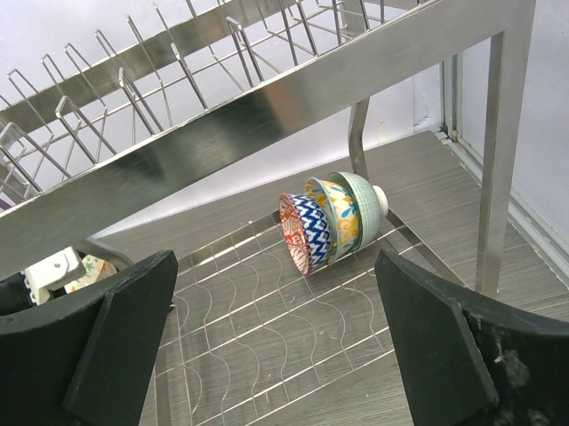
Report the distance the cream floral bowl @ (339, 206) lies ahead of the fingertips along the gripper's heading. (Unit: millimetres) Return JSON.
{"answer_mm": 205}
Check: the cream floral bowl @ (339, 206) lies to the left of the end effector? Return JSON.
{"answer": false}
